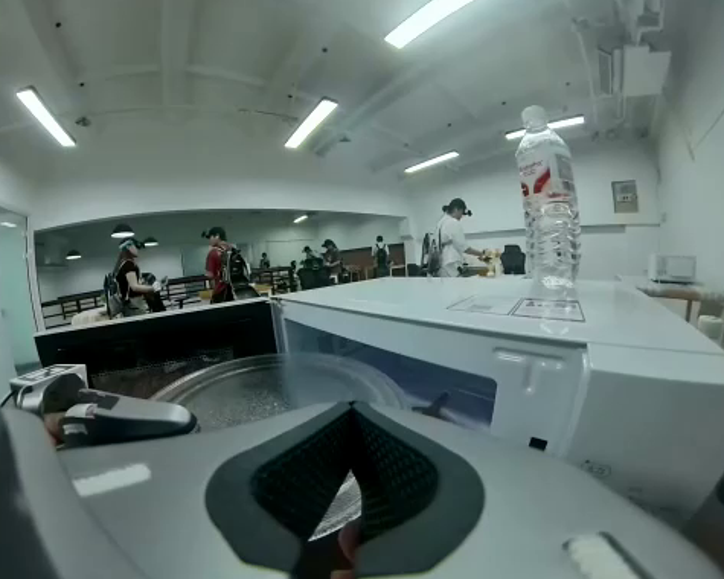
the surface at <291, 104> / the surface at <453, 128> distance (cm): 295
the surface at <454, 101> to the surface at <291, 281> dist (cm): 416
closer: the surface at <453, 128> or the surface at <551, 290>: surface at <551, 290>
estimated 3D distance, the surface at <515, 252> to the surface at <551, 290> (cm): 436
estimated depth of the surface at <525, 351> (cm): 10
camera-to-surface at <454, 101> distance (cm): 298
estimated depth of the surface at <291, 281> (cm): 411
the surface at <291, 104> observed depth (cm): 307
